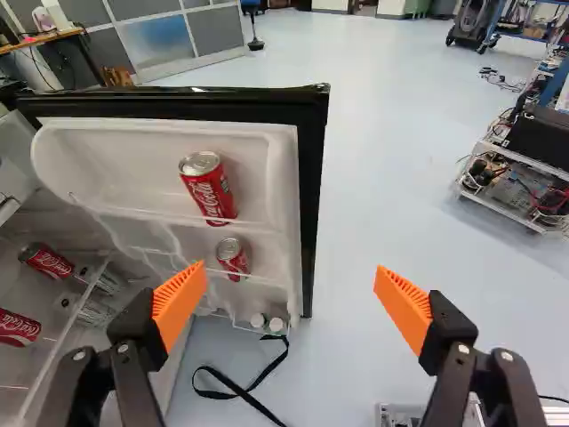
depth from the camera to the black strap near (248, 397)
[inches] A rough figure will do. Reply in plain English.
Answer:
Looking through the camera, the black strap near (248, 397) is about 26 in away.
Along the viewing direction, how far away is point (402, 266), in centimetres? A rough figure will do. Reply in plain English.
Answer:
The estimated depth of point (402, 266) from the camera is 96 cm.
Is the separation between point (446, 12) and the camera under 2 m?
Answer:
No.
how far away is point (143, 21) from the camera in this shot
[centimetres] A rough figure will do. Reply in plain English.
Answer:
Seen from the camera, point (143, 21) lies at a depth of 255 cm.
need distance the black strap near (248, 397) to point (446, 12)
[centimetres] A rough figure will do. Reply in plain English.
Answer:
Point (446, 12) lies at a distance from the black strap near (248, 397) of about 829 cm.
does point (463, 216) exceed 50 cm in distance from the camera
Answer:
Yes.
